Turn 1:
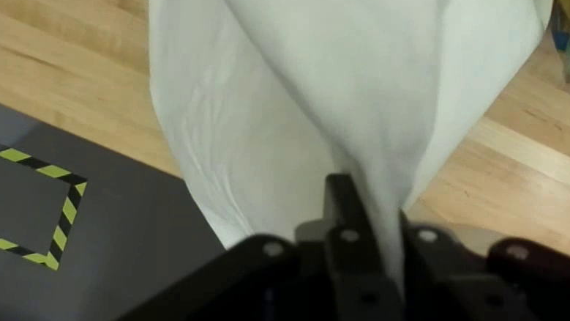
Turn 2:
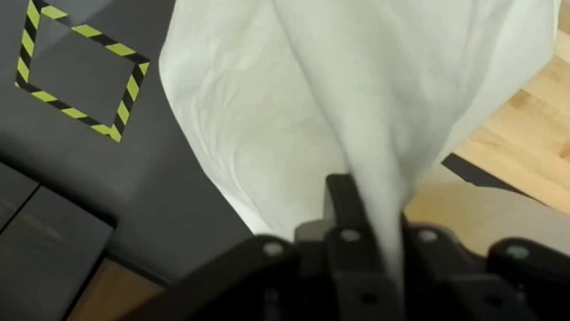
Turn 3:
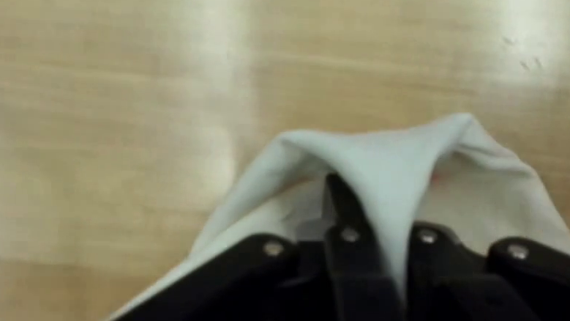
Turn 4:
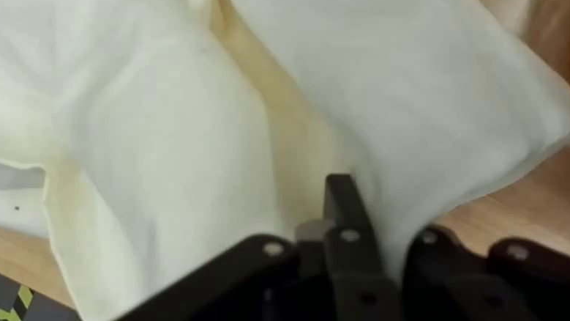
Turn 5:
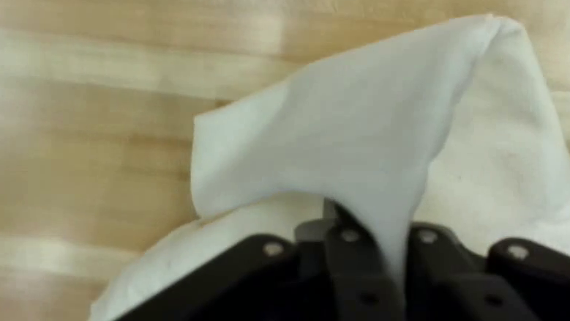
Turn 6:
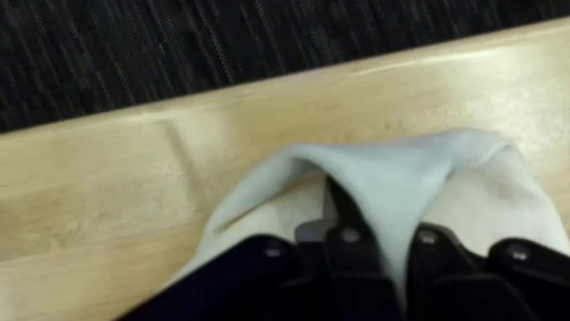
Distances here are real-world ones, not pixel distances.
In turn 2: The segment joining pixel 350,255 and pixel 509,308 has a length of 3.5 cm.
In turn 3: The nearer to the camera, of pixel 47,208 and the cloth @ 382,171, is the cloth @ 382,171.
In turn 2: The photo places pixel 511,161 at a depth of 71.7 cm.
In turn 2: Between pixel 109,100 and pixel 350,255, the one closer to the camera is pixel 350,255.
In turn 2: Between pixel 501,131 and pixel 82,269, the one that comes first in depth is pixel 501,131.
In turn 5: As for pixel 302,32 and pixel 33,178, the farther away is pixel 33,178.
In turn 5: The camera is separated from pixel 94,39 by 30.3 cm.
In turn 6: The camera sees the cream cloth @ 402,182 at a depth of 14.8 cm.
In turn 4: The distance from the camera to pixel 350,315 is 9.2 cm.
